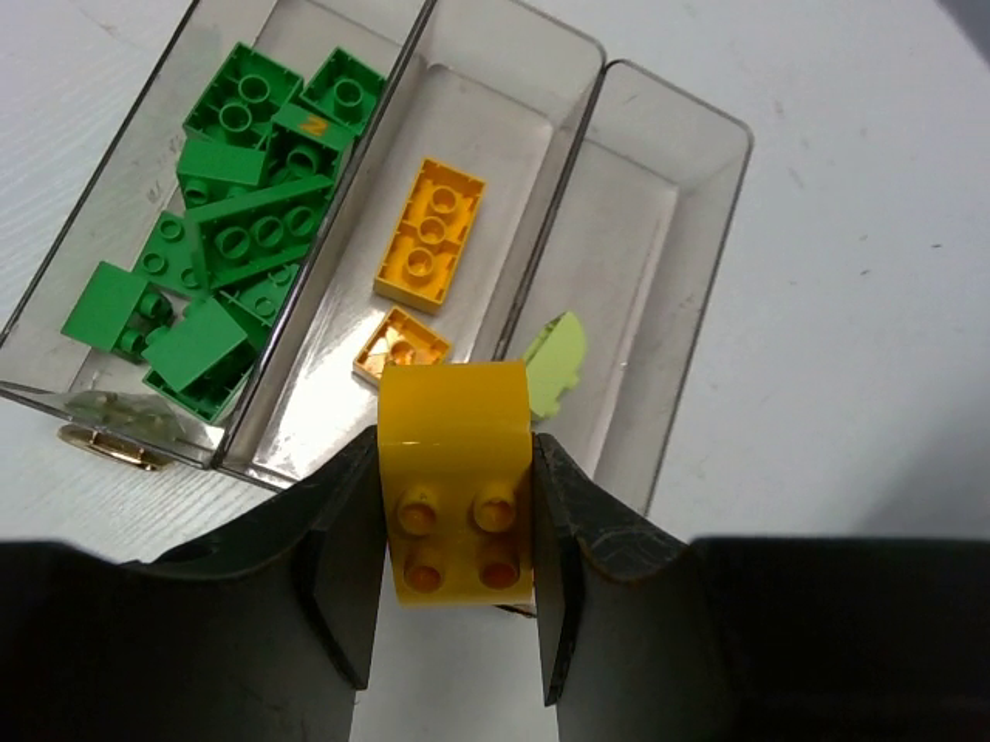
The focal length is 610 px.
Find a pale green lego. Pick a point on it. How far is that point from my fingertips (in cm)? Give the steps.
Where the fingertips would meet: at (461, 445), depth ≈ 14.9 cm
Pale green lego: at (554, 356), depth ≈ 26.9 cm
Forward = object depth - fingertip depth = 26.9 - 14.9 = 12.0 cm
Right of the fingertips ≈ 3.7 cm
Down from the fingertips ≈ -2.6 cm
Straight-line distance = sqrt(forward^2 + right^2 + down^2) = sqrt(12.0^2 + 3.7^2 + (-2.6)^2) = 12.8 cm
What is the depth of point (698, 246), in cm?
29.1
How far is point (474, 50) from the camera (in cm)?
29.9
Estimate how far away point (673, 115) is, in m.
0.286
